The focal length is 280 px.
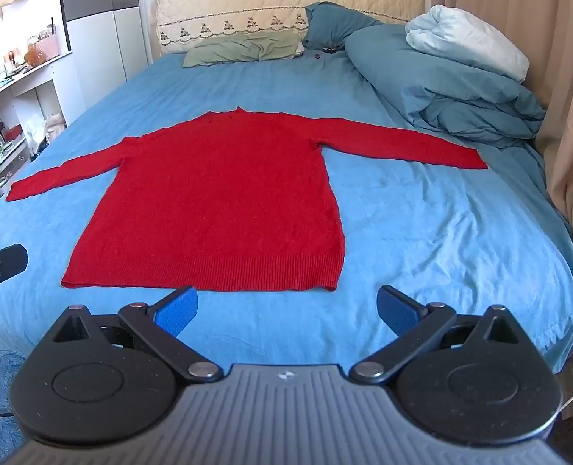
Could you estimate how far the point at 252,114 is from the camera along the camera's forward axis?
73.7cm

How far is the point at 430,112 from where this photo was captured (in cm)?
62.5

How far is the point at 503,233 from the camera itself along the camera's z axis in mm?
391

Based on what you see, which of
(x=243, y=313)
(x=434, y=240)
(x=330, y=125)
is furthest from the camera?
(x=330, y=125)

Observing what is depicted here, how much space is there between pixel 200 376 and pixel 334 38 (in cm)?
171.3

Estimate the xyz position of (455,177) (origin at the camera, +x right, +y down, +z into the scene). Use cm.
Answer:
(35.9, -11.6, 51.0)

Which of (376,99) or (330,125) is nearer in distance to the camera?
(330,125)

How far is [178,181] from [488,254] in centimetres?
55.5

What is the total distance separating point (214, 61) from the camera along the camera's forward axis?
1.299m

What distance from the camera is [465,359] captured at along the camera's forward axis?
0.055 m

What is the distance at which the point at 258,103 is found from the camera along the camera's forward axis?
0.845 m

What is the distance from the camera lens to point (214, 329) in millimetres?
299

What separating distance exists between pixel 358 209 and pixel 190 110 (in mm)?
689

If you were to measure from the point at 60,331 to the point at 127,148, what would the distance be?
69.2 cm

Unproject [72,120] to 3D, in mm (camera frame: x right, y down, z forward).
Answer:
(-997, -519, 945)

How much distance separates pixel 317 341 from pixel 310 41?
5.466 ft

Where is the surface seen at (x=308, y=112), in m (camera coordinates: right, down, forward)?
(0.066, -0.354, 0.774)

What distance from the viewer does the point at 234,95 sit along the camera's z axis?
916 mm

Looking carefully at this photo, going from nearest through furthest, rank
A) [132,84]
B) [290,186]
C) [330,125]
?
[290,186], [330,125], [132,84]

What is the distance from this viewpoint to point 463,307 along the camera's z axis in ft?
1.001

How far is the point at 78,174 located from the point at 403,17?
188.0cm

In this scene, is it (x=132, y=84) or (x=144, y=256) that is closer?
(x=144, y=256)

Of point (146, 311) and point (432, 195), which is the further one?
point (432, 195)
